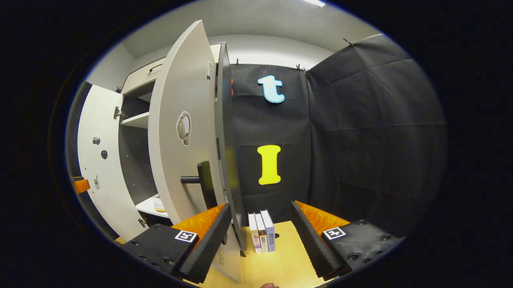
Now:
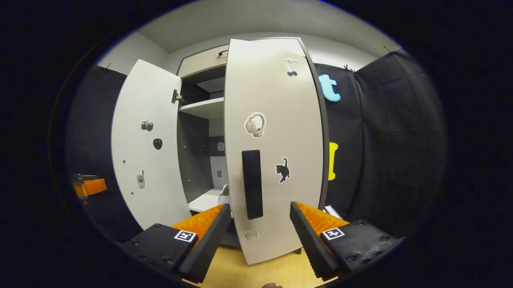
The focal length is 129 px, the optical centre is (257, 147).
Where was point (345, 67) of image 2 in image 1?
[297, 66]
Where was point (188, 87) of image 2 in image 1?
[130, 101]
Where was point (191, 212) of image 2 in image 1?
[139, 212]
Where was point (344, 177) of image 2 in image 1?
[292, 180]
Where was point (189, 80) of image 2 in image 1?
[130, 95]
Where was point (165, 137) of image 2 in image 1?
[109, 148]
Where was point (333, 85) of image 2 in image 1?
[278, 86]
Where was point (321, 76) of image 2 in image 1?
[265, 77]
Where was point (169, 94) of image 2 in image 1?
[112, 111]
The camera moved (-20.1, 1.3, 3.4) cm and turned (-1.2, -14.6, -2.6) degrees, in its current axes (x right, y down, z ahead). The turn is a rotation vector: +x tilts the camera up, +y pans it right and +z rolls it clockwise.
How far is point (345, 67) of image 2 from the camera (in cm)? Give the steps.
Match in image 1: (297, 66)
Lens distortion: too large to triangulate
Depth ≈ 82.9 cm
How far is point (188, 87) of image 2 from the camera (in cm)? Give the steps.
Match in image 1: (130, 101)
Lens distortion: too large to triangulate
Depth ≈ 45.4 cm
